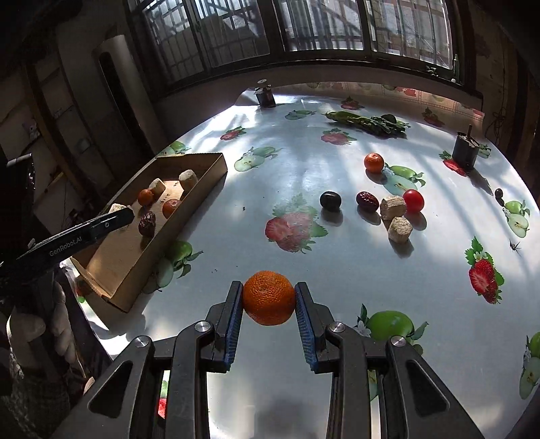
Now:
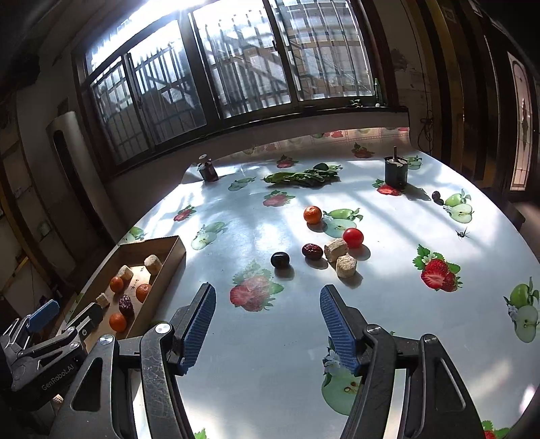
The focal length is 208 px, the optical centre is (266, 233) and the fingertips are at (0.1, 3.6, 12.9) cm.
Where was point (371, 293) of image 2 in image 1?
[418, 270]
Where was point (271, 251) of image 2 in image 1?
[321, 188]
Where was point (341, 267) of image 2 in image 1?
[396, 230]
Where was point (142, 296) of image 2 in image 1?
[169, 212]
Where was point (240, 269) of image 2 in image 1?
[284, 200]
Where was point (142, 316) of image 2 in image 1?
[164, 233]
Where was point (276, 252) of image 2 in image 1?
[328, 191]
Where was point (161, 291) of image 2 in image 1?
[191, 210]
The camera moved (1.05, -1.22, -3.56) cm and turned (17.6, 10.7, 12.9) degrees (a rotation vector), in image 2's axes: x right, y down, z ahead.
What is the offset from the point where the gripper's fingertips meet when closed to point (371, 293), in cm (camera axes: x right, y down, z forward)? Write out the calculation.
Match in image 1: (418, 270)
Lens distortion: too large to triangulate
Depth by eye ≈ 22.6 cm
Right of the camera ≈ 13.0 cm
Down from the camera ≈ 7.5 cm
From the fingertips = (right, down, depth) − fingertips = (13.0, 7.5, 22.6) − (0.1, 3.6, 12.9) = (12.9, 3.9, 9.7) cm
Between the fingers? no
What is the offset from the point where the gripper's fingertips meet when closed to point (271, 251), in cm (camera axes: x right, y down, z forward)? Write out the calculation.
Match in image 1: (321, 188)
Lens distortion: small
Corrected for the turn = (321, 188) rotated by (-17.6, -10.7, -12.9) degrees = (276, 246)
Parallax in x = 276 − 271 = 5 px, too small to triangulate
Depth by eye ≈ 33.9 cm
Right of the camera = (x − centre x) × depth / focal length = (271 − 266) × 33.9 / 208 = 0.8 cm
Down from the camera = (y − centre y) × depth / focal length = (251 − 233) × 33.9 / 208 = 2.9 cm
From the fingertips = (right, down, depth) − fingertips = (0.8, 2.9, 33.9) − (0.1, 3.6, 12.9) = (0.7, -0.7, 21.0) cm
Between the fingers? no
